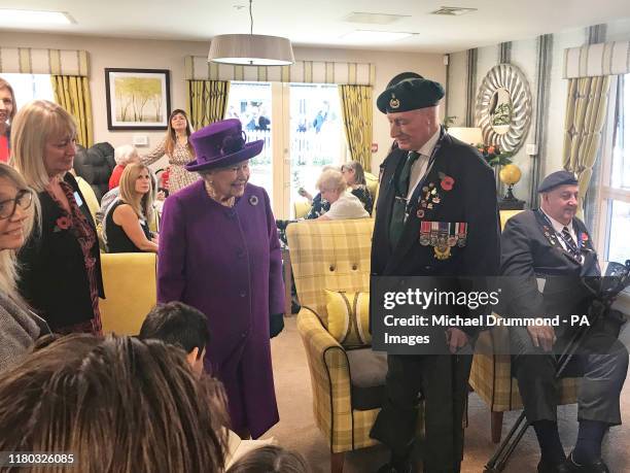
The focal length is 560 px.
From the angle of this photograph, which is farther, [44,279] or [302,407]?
[302,407]

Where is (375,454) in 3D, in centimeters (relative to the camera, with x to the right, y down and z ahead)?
(27, 97, 250)

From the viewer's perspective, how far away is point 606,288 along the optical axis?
253 cm

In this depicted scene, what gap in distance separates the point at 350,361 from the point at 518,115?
4344 mm

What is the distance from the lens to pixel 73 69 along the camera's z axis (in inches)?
237

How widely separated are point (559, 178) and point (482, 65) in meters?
4.27

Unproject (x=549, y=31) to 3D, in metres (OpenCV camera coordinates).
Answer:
(2.19, -1.92, 5.27)

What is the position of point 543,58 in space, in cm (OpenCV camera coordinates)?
(223, -174, 552)

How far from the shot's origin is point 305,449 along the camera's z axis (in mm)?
2572

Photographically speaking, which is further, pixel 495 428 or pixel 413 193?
pixel 495 428

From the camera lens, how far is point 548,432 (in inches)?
90.5

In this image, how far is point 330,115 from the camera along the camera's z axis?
718 centimetres

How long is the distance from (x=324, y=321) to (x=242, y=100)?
4.82 m

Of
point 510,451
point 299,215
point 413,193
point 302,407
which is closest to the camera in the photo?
point 413,193

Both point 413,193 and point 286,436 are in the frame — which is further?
point 286,436

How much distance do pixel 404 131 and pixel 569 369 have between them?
132 centimetres

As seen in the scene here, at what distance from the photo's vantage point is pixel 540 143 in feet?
18.3

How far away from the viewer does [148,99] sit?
633 centimetres

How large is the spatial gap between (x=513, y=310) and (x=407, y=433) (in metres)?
0.82

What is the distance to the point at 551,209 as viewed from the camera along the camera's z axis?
2691 mm

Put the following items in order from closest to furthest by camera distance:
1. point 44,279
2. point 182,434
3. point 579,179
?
1. point 182,434
2. point 44,279
3. point 579,179

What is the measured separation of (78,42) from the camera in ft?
19.8

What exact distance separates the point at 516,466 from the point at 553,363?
18.4 inches
